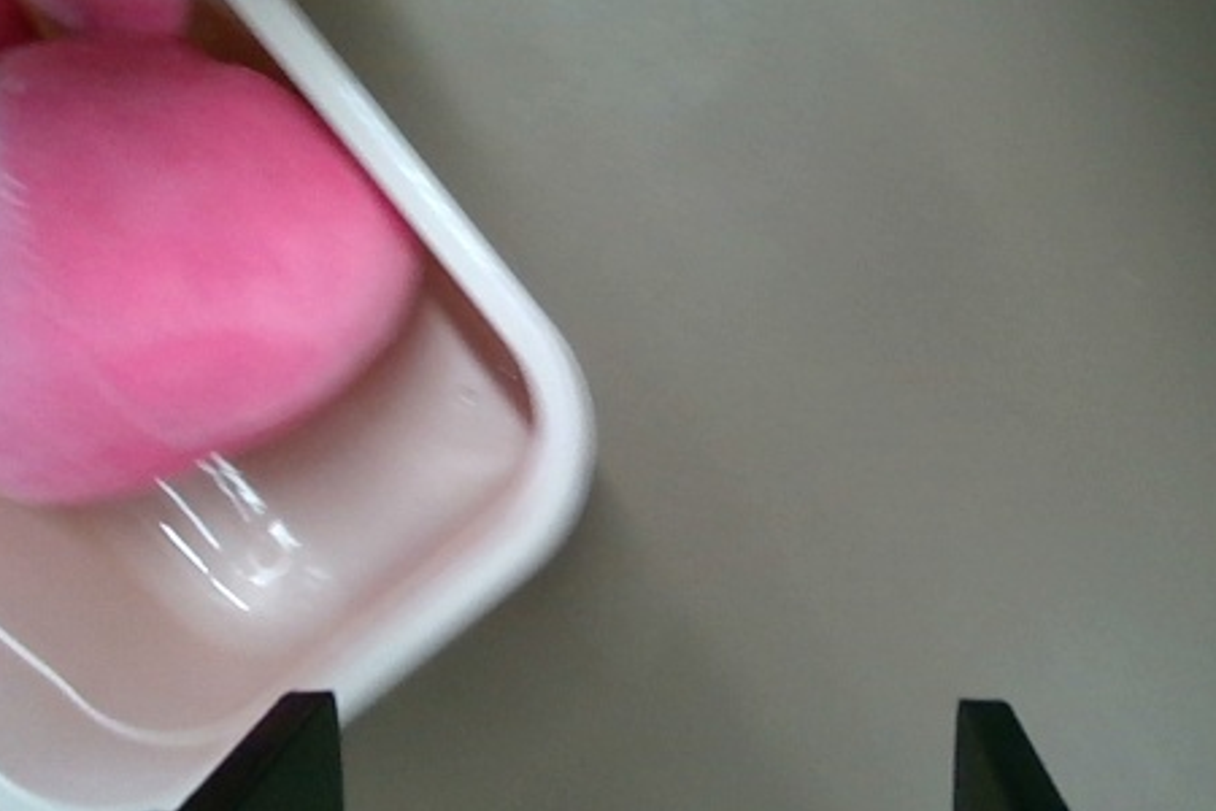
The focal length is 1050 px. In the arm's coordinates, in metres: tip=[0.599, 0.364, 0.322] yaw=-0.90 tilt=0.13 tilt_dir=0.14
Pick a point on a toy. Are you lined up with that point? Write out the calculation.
Toy: pixel (128, 274)
Going straight down, the gripper lands at: (652, 474)
Gap right in the image ≈ -0.162 m
Gap up in the image ≈ 0.084 m
Image right, in the arm's axes = (cos(yaw), sin(yaw)) = (cos(-0.90), sin(-0.90)) = (0.622, -0.783)
Image up, in the arm's axes = (-sin(yaw), cos(yaw)) = (0.783, 0.622)
Move = gap right × image right + gap up × image up = -0.162 × (0.622, -0.783) + 0.084 × (0.783, 0.622) = (-0.035, 0.179) m
New position = tip + move = (0.599, 0.364) + (-0.035, 0.179) = (0.564, 0.543) m
Length of the move = √((-0.035)² + 0.179²) = 0.182 m
Lined up (within 0.02 m)? 0.182 ≥ 0.02, so no
